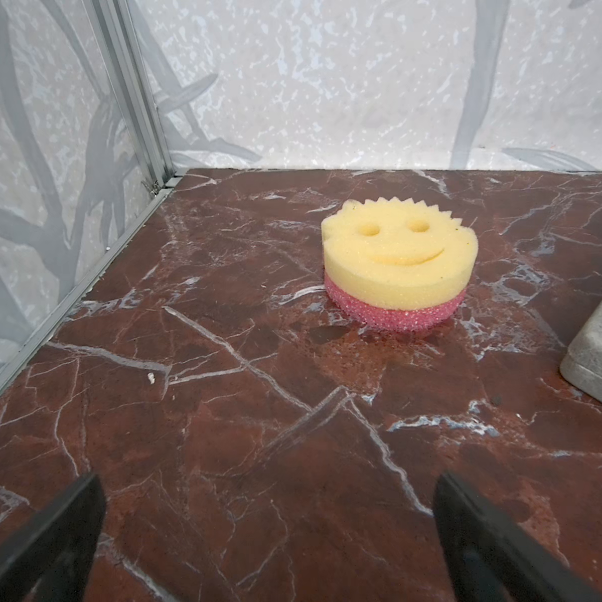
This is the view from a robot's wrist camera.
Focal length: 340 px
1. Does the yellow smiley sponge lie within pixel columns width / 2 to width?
yes
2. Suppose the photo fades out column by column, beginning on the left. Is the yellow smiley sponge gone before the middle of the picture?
no
